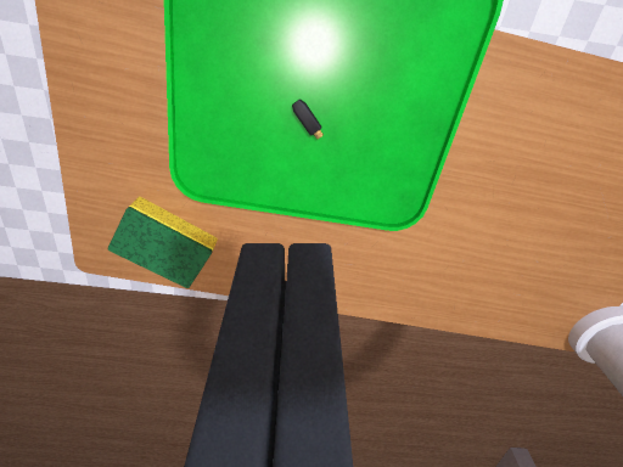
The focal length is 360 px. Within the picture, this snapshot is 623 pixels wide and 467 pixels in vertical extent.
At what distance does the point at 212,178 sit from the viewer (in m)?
0.378

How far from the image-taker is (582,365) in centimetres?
162.9

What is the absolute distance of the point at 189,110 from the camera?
0.343 m

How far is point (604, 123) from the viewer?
1.151ft

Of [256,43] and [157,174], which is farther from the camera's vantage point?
[157,174]

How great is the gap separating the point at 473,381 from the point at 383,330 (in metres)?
0.562

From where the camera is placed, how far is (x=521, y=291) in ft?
1.503

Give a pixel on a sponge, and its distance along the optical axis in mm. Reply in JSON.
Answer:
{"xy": [162, 242], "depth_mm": 385}

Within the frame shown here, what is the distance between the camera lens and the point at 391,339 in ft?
5.088

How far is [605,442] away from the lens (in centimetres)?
193.9

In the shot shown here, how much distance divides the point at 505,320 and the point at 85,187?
1.768 ft

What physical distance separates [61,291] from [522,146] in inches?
64.14

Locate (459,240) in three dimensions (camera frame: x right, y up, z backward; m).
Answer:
(0.172, -0.008, -0.419)

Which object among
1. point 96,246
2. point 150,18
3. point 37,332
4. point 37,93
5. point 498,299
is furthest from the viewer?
point 37,332

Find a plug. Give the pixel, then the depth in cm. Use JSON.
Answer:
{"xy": [307, 118], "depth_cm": 33.9}

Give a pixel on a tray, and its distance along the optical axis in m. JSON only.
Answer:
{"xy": [351, 82], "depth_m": 0.330}

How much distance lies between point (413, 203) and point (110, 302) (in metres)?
1.434

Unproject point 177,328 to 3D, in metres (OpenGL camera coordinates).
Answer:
(-0.568, -0.404, -1.522)

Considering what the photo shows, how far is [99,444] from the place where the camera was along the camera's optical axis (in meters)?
1.970

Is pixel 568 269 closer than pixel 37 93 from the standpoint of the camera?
No
